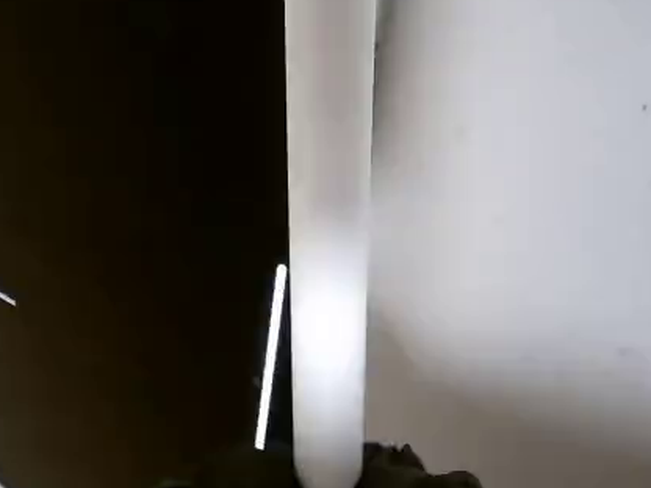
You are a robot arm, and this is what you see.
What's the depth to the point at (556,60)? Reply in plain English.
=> Roughly 11.4 centimeters.
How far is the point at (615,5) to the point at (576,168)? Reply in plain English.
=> Approximately 3.0 centimeters.
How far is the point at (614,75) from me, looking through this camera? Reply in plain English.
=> It's about 11.1 centimeters away.
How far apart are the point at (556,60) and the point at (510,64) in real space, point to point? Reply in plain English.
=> It comes to 0.8 centimeters.
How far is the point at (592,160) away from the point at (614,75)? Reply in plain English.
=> I get 1.6 centimeters.
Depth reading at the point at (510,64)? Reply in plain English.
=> 11.7 centimeters from the camera.
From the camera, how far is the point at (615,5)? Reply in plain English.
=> Estimated at 10.7 centimeters.
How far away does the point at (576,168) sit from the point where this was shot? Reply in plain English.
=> It's 12.0 centimeters away.
